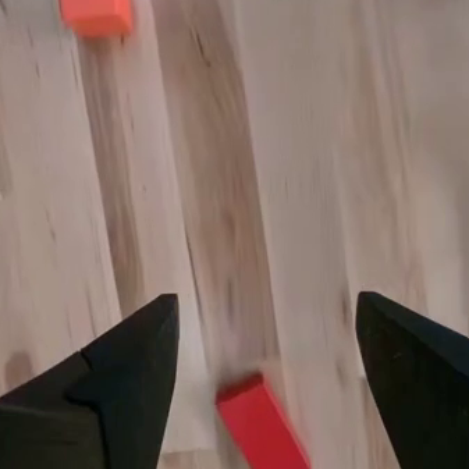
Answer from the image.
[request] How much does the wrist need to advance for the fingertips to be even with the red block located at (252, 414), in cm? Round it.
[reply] Roughly 10 centimetres
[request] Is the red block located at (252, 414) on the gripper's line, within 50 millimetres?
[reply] No
